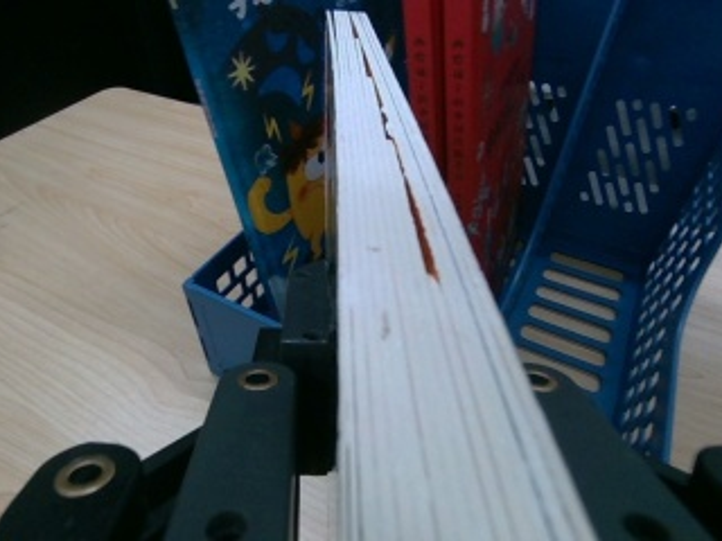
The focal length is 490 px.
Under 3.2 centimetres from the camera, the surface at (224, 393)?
No.
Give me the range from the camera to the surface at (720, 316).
38.8 centimetres.
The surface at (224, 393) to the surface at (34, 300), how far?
39.8 centimetres.
